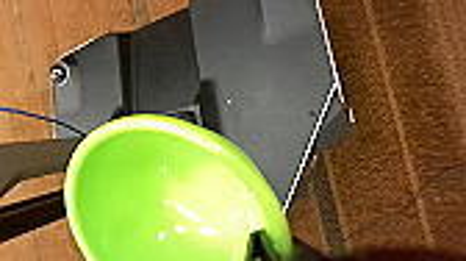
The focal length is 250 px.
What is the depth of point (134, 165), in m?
0.153
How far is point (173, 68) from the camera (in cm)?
53.8
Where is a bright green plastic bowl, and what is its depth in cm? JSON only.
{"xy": [167, 195], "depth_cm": 16.1}
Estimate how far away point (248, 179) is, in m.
0.122
